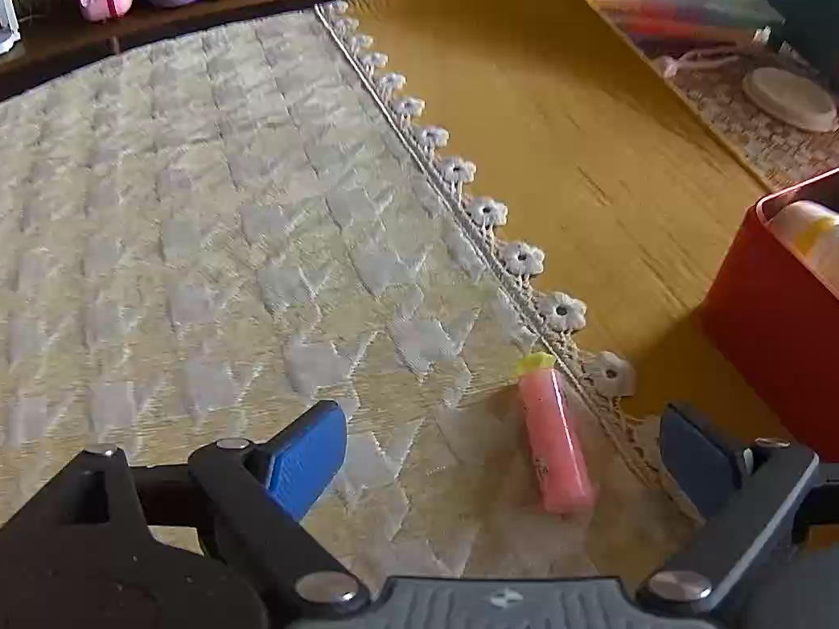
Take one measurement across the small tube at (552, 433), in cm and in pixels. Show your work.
Physical size ≈ 1.7 cm
Edges: (527, 442), (574, 427)
Size in pixels = √((574 - 527)² + (442 - 427)²) = 49 px
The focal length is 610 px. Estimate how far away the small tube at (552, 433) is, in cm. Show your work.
Distance = focal length · physical size / size in pixels = 610 · 1.7 / 49 = 21.2 cm
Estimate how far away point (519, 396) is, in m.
0.22
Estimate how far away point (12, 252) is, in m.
0.24
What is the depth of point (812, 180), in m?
0.24
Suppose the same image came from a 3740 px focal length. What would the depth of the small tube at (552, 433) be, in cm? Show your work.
Distance = focal length · physical size / size in pixels = 3740 · 1.7 / 49 = 129.8 cm
